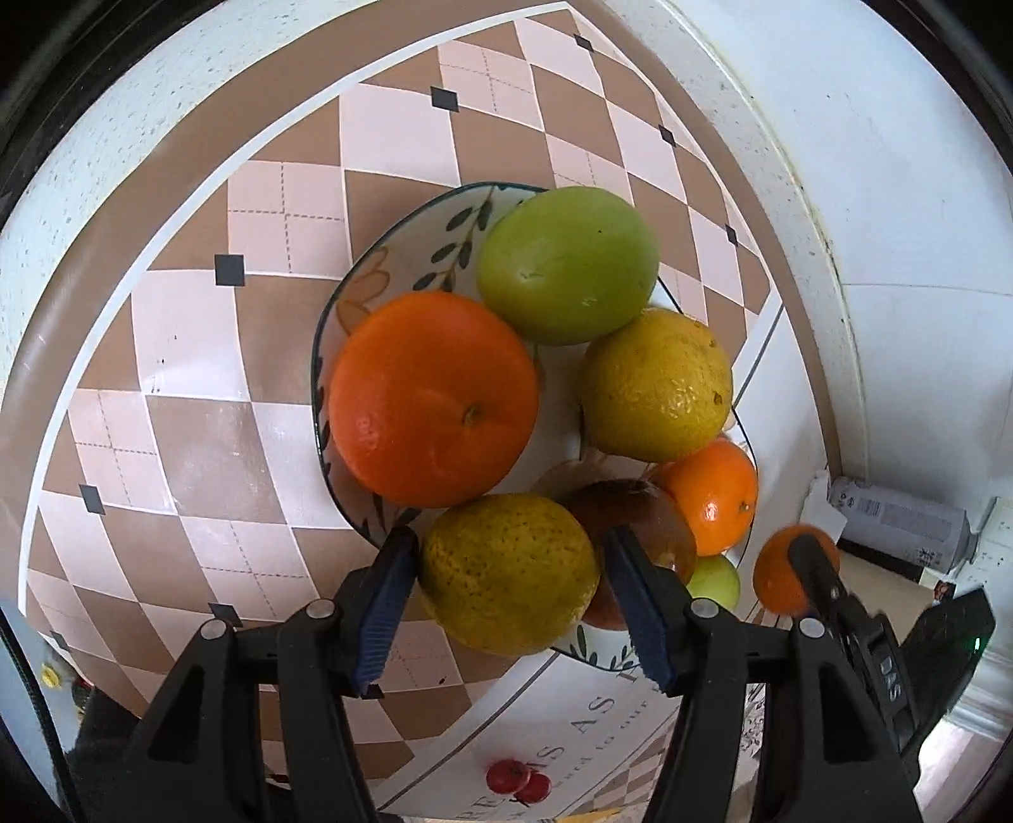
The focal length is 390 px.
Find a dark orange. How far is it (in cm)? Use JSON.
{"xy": [434, 384], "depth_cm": 9.0}
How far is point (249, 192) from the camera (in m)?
0.10
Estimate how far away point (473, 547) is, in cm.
9.5
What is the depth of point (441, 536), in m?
0.10
